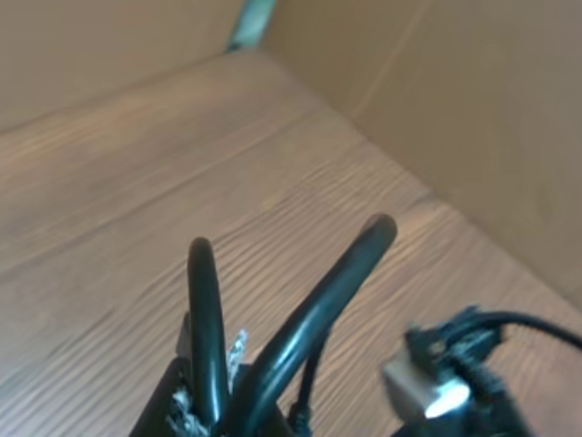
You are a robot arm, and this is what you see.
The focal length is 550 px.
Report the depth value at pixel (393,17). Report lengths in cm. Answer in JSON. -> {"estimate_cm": 75.2}
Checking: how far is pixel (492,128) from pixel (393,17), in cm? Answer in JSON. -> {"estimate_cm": 19.8}
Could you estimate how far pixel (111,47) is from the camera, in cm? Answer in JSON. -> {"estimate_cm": 64.0}
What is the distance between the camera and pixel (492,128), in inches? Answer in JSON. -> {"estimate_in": 29.1}
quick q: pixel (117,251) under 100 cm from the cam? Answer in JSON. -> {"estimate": true}
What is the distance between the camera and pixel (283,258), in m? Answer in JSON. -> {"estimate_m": 0.642}
